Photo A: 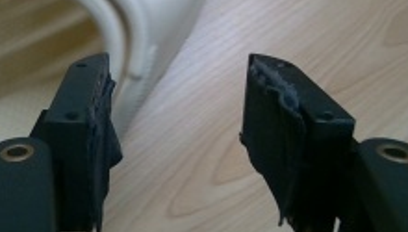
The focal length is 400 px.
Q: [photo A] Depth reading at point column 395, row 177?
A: 71 mm
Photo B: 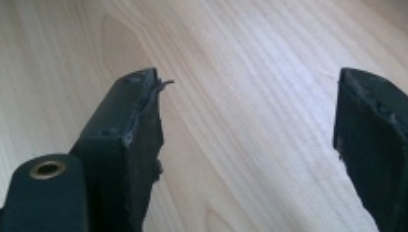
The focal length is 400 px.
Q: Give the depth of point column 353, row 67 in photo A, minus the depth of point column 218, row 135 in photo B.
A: 72 mm
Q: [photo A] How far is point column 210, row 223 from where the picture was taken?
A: 202 mm
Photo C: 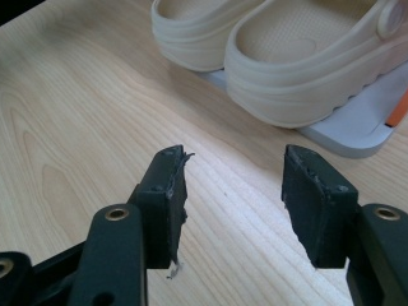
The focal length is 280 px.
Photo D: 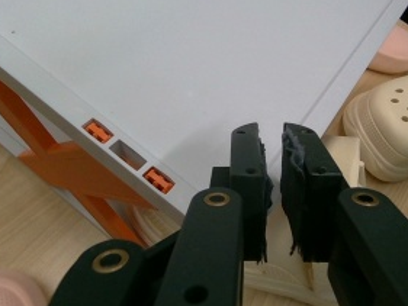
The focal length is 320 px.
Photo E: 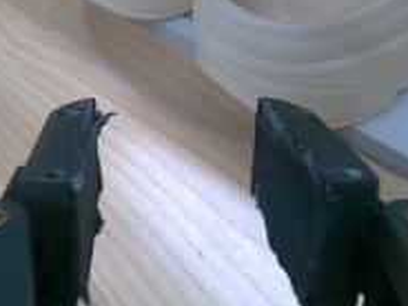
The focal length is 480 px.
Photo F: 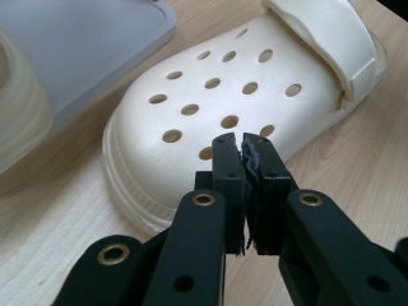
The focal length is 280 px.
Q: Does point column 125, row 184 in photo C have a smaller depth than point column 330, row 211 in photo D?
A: nope
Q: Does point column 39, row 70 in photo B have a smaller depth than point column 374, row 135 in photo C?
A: nope
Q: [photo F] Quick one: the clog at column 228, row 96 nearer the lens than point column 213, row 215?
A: nope
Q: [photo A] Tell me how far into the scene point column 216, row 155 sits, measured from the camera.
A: 214 mm
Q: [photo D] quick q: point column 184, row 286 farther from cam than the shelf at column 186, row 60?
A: nope
